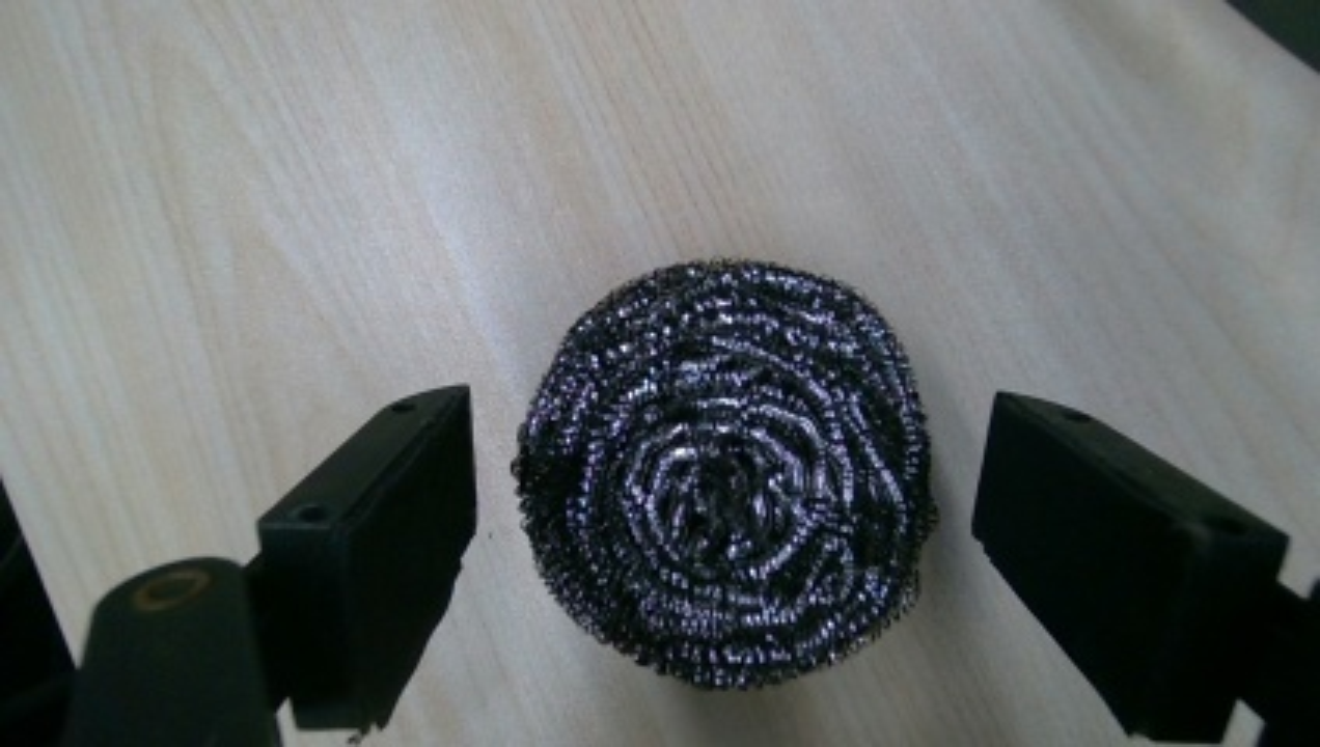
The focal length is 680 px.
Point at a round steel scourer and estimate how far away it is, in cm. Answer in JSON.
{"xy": [720, 468], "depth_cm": 8.4}
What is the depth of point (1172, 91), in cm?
11.3
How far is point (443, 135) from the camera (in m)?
0.129
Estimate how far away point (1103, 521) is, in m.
0.071
